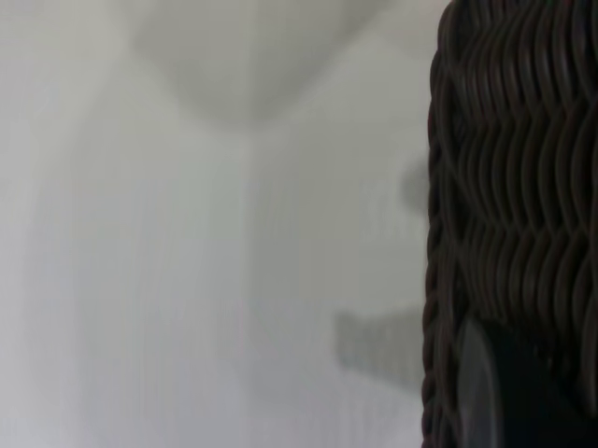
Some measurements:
depth at the point at <515, 358>	107 mm.
far object the point at <521, 399> vs the point at <7, 107>	The point at <7, 107>.
farther of the point at <576, 431> and the point at <10, 108>	The point at <10, 108>.
